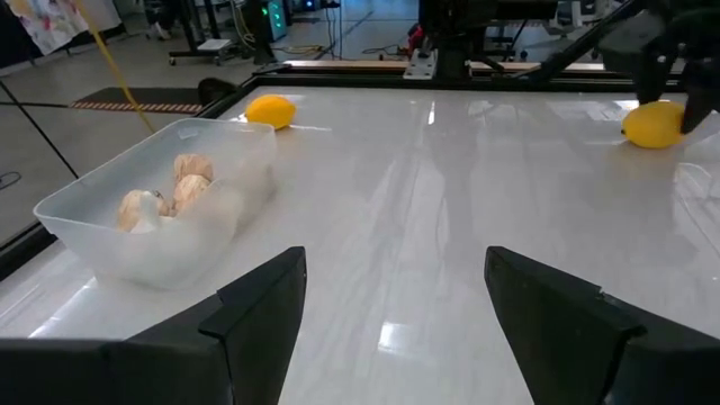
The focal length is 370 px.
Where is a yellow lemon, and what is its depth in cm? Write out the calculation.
Pixel: (650, 123)
Endpoints: (653, 102), (653, 147)
Size in pixels = 147 - 102 = 45 px
Physical size: about 5.1 cm
Depth = focal length * physical size / size in pixels = 370 * 5.1 / 45 = 41.9 cm
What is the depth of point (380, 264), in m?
0.307
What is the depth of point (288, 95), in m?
0.657
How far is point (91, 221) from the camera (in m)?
0.322
